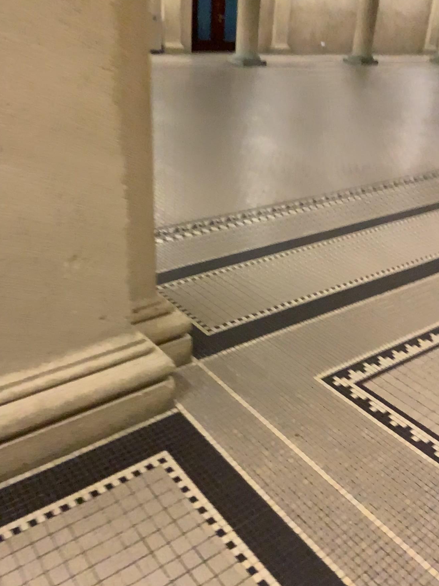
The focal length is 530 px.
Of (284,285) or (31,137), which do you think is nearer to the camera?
(31,137)

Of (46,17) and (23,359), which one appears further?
(23,359)

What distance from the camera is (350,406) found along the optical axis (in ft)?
5.70

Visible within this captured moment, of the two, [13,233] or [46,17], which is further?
[13,233]

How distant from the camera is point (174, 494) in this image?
139 cm

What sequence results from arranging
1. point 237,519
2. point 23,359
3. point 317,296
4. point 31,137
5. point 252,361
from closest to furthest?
point 31,137, point 237,519, point 23,359, point 252,361, point 317,296

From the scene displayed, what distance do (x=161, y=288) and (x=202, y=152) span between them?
2.45m

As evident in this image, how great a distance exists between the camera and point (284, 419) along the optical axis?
1.67 meters

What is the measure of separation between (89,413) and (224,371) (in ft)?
1.76

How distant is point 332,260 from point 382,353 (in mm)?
869

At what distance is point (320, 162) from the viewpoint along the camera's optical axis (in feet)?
14.9

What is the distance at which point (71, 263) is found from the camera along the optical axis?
1390 millimetres

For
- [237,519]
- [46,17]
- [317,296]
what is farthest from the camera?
[317,296]

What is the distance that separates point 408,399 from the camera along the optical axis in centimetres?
178

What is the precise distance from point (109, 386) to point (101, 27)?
0.93 meters

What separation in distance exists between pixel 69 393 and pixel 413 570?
0.96m

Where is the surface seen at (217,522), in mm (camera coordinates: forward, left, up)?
(1319, 6, -563)

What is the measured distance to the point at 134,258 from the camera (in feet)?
5.62

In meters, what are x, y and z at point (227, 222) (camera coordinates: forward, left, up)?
(3.26, -0.05, 0.43)

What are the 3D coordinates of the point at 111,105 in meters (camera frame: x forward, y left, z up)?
(1.29, 0.26, 0.45)

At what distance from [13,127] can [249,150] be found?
12.1ft

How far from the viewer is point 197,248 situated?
9.41 feet

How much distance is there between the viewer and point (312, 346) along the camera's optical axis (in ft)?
6.75
